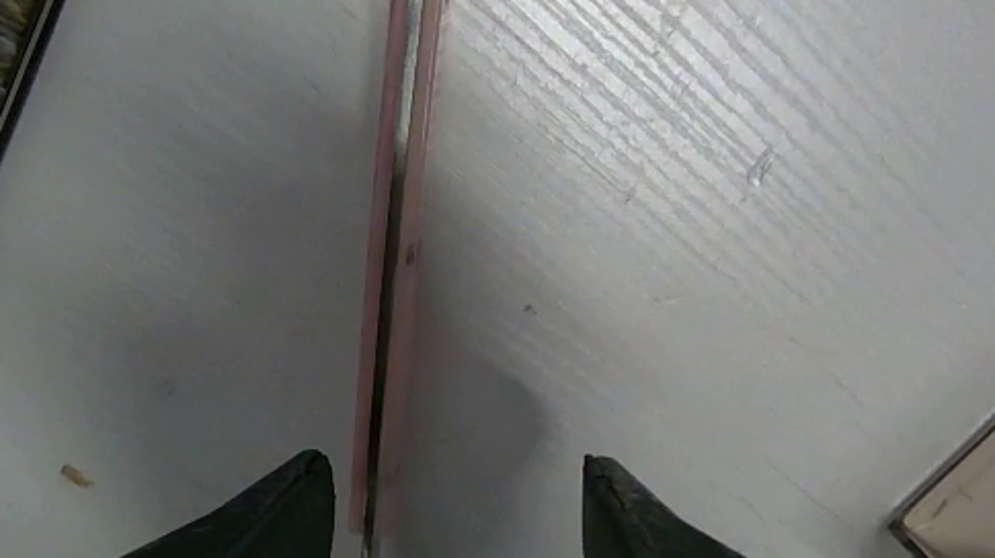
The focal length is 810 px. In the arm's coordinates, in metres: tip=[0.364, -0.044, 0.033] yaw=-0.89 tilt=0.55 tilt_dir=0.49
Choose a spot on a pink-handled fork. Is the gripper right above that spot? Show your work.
Pink-handled fork: at (390, 275)
Where the gripper would land: (446, 427)
Gap right in the picture ≈ -0.011 m
Gap up in the picture ≈ 0.033 m
Picture right, in the arm's axes = (cos(yaw), sin(yaw)) = (cos(-0.89), sin(-0.89)) = (0.629, -0.777)
Picture up, in the arm's axes = (-sin(yaw), cos(yaw)) = (0.777, 0.629)
Move = gap right × picture right + gap up × picture up = -0.011 × (0.629, -0.777) + 0.033 × (0.777, 0.629) = (0.019, 0.029) m
Target = tip + move = (0.364, -0.044) + (0.019, 0.029) = (0.383, -0.015) m
Length of the move = √(0.019² + 0.029²) = 0.035 m
Lined up (within 0.02 m)? 0.035 ≥ 0.02, so no
